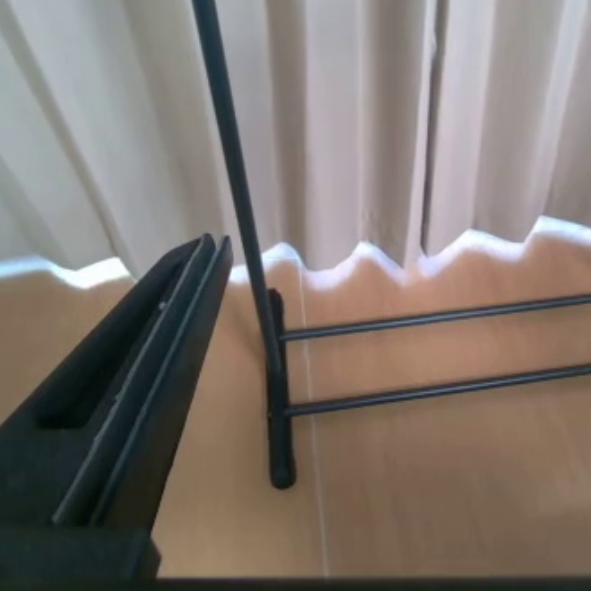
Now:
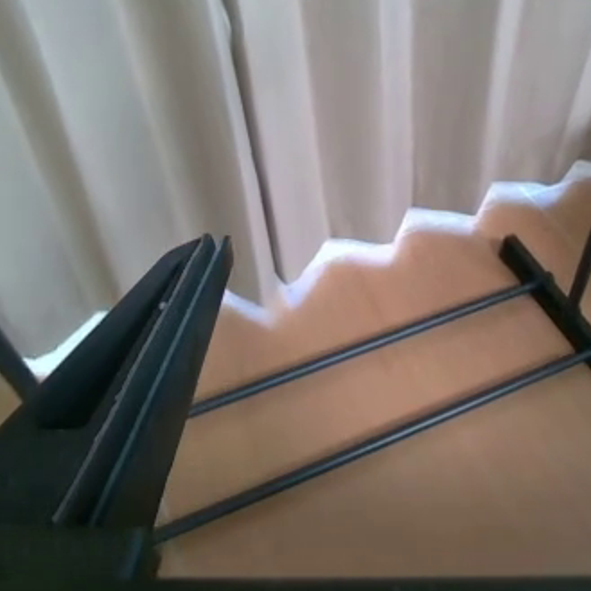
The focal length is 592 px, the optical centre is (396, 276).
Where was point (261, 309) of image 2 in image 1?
[401, 271]
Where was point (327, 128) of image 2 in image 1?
[487, 133]
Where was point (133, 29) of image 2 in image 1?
[365, 40]
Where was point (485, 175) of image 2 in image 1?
out of view
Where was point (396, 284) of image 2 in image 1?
[516, 274]
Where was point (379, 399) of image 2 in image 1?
[485, 357]
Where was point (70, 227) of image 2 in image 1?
[283, 176]
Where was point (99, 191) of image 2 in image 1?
[313, 153]
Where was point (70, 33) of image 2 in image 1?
[325, 39]
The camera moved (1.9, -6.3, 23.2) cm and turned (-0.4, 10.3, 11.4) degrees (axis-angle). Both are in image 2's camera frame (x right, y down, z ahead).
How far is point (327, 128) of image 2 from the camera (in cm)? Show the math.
Match in image 1: (487, 133)
Lens distortion: small
With the camera's turn undone = (487, 133) rotated by (0.4, -10.3, -11.4) degrees = (350, 125)
Disparity in x = 350 − 327 = 23 px
Pixels from centre = 350 − 396 = -46 px
Depth = (focal length × move right − pixels from centre × move ahead) / disparity = (592 × 1.9 − (-46) × 23.2) / 23 = (1124.8 − (-1067.2)) / 23 = 2192 / 23 = 95.3 cm
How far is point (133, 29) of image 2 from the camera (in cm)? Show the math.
Match in image 1: (365, 40)
Lens distortion: small
With the camera's turn undone = (365, 40) rotated by (0.4, -10.3, -11.4) degrees = (208, 49)
Disparity in x = 208 − 133 = 75 px
Pixels from centre = 208 − 396 = -188 px
Depth = (focal length × move right − pixels from centre × move ahead) / disparity = (592 × 1.9 − (-188) × 23.2) / 75 = (1124.8 − (-4361.6)) / 75 = 5486.4 / 75 = 73.2 cm
